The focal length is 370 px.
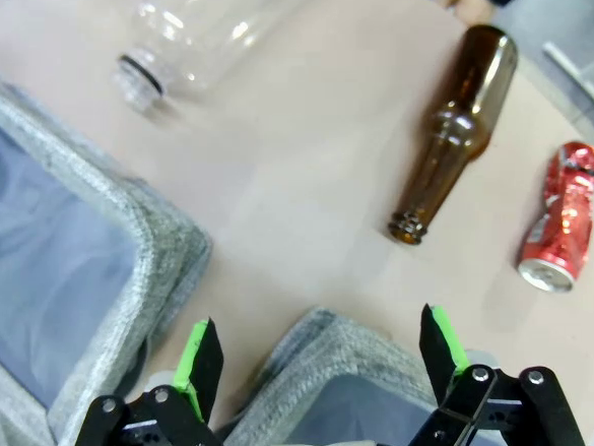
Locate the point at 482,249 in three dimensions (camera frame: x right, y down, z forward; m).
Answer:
(0.147, 0.020, 0.269)

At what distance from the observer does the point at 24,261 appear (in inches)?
8.92

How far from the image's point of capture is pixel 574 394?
0.263 metres

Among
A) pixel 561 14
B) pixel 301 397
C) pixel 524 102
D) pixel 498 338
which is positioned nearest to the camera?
pixel 301 397

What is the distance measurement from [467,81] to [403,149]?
72mm

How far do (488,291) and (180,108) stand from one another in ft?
0.910

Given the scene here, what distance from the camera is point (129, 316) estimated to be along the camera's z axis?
5.31 inches

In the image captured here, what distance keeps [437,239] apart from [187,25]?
263 millimetres

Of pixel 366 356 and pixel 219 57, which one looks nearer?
pixel 366 356

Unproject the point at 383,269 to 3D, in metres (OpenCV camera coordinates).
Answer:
(0.062, 0.033, 0.258)

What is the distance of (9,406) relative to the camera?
203mm

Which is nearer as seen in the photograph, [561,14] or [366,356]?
[366,356]

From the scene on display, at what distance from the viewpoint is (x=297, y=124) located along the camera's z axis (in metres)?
0.265

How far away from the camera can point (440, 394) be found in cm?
10.9

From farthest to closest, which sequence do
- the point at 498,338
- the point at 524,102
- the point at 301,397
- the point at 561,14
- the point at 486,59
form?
the point at 561,14, the point at 524,102, the point at 498,338, the point at 486,59, the point at 301,397

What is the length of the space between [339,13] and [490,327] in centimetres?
29.0

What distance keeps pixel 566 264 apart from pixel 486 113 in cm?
12.7

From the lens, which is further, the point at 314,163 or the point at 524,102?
the point at 524,102

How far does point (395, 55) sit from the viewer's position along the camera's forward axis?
281 mm

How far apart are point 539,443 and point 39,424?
0.312m

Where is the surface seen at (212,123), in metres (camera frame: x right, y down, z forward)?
(-0.061, -0.073, 0.259)

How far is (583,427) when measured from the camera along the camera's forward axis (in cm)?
26.1

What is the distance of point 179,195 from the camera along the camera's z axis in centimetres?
25.1
